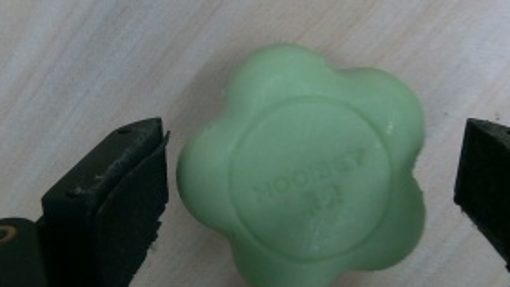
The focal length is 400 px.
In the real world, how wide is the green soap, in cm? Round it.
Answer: 6 cm
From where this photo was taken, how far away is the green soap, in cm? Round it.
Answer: 9 cm
